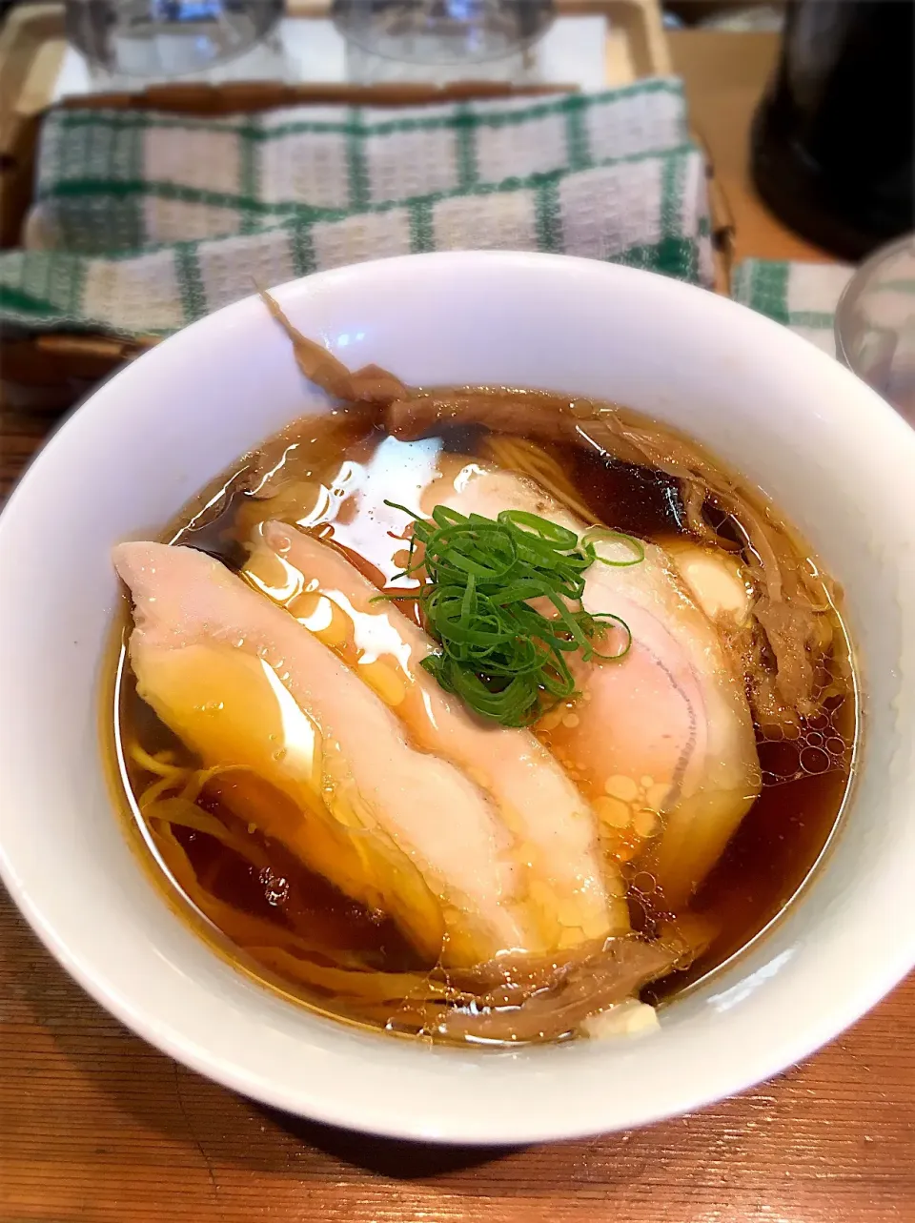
Not the length, the width: how wide is the soy sauce ramen broth? Tell me briefly.
14.6 cm wide.

Planning a pinch grasp: is the sliced green onion narrower than the 2 cm finger gap? Return a boolean.
False

Estimate how far from the lens the soy sauce ramen broth is. Tell me briefly.
Close to 26.0 cm.

